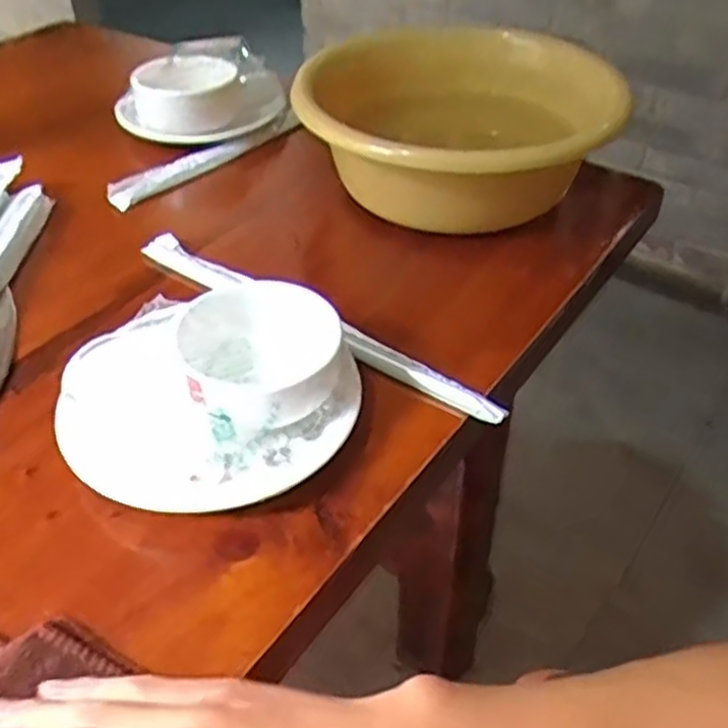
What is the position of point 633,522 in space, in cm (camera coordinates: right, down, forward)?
(48.3, 28.3, 135.4)

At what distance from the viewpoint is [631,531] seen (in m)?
1.353

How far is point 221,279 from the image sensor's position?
0.525 meters

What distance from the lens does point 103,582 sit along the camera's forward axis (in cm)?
36.2

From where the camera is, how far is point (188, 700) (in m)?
0.285

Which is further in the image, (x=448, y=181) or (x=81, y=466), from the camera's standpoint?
(x=448, y=181)

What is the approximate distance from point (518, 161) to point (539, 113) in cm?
19.3

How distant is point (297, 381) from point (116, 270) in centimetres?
23.6

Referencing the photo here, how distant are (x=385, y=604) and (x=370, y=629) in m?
0.043

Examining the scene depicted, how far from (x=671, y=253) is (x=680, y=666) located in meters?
1.490

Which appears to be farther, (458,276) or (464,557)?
(464,557)

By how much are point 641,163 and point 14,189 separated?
115.5cm

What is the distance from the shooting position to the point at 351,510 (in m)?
0.390

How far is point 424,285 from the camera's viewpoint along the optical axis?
0.559 metres

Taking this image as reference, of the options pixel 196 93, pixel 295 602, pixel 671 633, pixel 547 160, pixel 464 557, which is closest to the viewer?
pixel 295 602

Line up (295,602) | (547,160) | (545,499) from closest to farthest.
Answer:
(295,602)
(547,160)
(545,499)

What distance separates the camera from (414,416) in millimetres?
446

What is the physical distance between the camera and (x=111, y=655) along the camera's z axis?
32.8 cm

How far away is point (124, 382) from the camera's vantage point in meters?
0.403

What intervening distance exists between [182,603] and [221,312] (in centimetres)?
15.6

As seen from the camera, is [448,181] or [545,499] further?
[545,499]

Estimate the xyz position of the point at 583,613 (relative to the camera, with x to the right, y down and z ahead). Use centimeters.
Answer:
(32.4, 36.9, 111.9)

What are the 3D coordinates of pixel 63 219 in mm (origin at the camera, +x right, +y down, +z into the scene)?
(-237, -114, 598)
